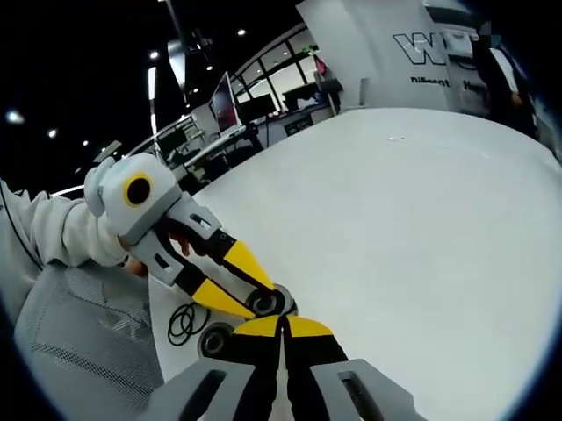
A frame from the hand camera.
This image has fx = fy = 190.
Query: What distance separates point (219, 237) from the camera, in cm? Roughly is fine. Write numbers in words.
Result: Fifteen centimetres
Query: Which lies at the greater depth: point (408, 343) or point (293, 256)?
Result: Point (293, 256)
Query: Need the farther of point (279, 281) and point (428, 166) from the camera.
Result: Point (428, 166)
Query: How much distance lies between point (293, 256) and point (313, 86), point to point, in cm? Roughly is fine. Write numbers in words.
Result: Two hundred ninety-one centimetres
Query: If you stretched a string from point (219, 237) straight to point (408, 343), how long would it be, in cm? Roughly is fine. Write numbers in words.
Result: Seventeen centimetres
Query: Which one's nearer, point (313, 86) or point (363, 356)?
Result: Point (363, 356)
